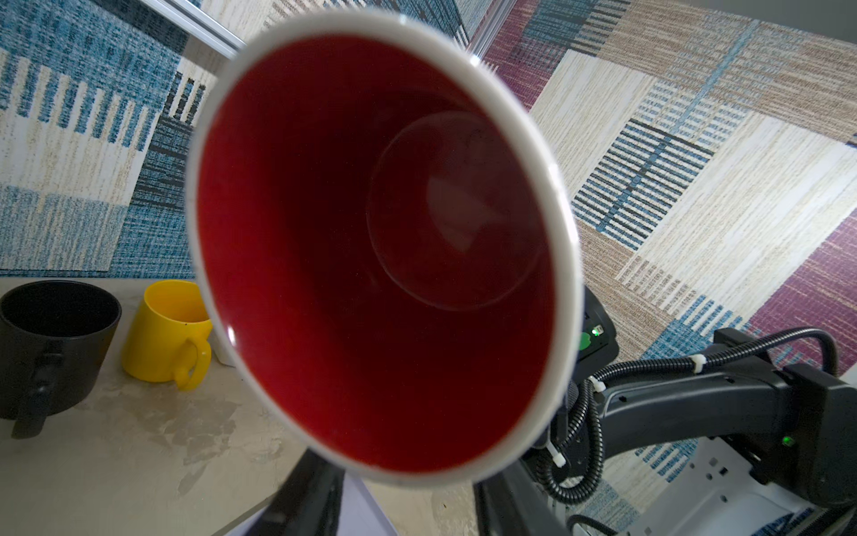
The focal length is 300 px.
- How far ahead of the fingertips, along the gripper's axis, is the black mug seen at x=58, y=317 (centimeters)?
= 20.1
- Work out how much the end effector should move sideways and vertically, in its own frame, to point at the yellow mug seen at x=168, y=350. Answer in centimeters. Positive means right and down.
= [-28.4, 16.2]
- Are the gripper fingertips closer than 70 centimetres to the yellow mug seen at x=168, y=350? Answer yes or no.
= Yes
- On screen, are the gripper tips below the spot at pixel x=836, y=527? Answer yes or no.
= No
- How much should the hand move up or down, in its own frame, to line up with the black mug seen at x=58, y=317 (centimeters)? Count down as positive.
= 10.7
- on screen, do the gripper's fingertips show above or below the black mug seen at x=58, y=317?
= Below
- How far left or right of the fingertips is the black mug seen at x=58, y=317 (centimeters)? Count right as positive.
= -37.1
